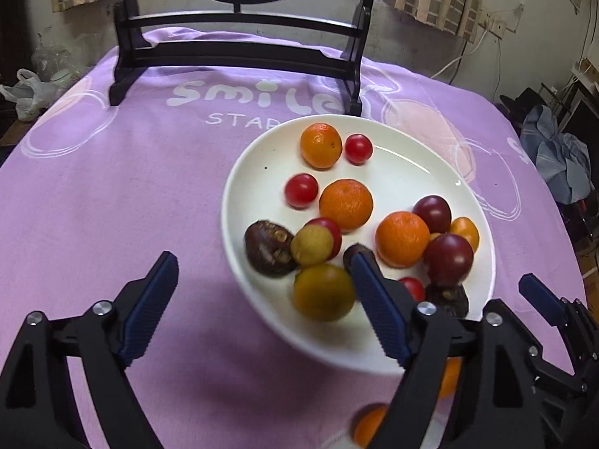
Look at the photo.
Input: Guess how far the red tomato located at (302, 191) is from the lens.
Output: 21.0 centimetres
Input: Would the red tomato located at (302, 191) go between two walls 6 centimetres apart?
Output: yes
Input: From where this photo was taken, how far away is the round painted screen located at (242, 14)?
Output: 29.2 centimetres
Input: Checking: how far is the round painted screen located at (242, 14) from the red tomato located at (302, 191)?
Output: 25.5 centimetres
